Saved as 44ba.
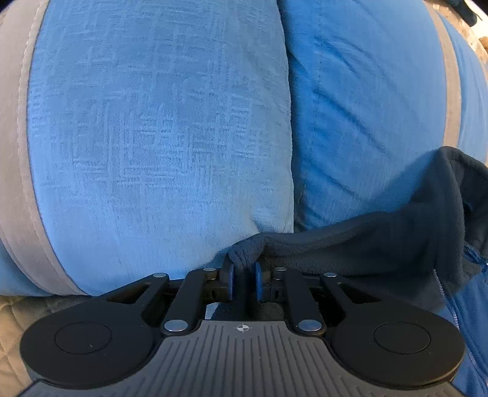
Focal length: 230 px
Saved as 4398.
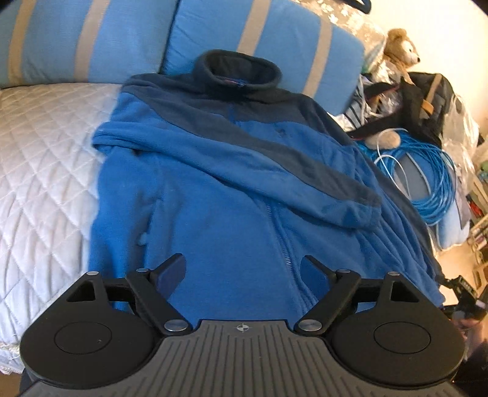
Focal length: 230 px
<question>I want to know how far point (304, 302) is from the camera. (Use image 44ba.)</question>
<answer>Somewhere near 0.073 m.</answer>
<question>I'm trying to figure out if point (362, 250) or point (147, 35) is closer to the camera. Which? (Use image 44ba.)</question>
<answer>Point (147, 35) is nearer the lens.</answer>
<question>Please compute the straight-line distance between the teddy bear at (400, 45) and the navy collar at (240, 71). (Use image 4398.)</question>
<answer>Just about 0.848 m.</answer>
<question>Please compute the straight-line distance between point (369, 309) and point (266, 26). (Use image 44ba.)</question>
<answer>Best guess: 0.180 m.</answer>
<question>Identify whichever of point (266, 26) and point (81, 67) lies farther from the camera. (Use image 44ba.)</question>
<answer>Point (266, 26) is the farther one.</answer>
